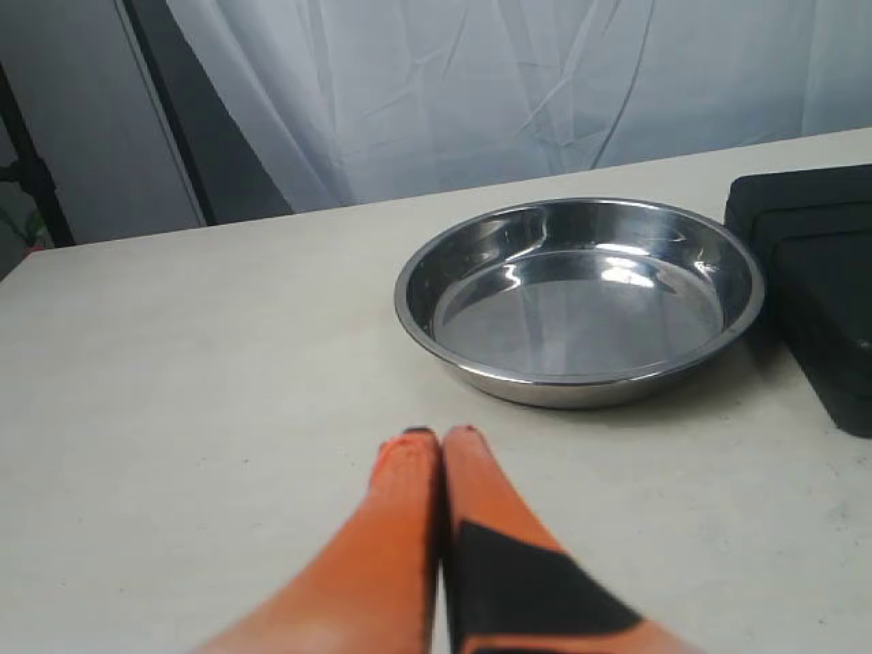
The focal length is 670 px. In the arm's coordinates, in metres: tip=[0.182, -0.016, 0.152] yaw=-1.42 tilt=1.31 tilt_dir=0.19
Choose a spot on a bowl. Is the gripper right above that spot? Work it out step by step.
Bowl: pixel (579, 294)
Where the gripper would land: below the picture
Gap right in the picture ≈ 0.082 m
Gap up in the picture ≈ 0.326 m
Picture right, in the arm's axes = (cos(yaw), sin(yaw)) = (cos(-1.42), sin(-1.42)) = (0.150, -0.989)
Picture up, in the arm's axes = (-sin(yaw), cos(yaw)) = (0.989, 0.150)
Move = gap right · picture right + gap up · picture up = 0.082 · (0.150, -0.989) + 0.326 · (0.989, 0.150) = (0.335, -0.032) m
Goal = tip + move = (0.182, -0.016) + (0.335, -0.032) = (0.517, -0.048) m
Distance to move = √(0.335² + (-0.032)²) = 0.337 m
Lined up (within 0.02 m)? 0.337 ≥ 0.02, so no
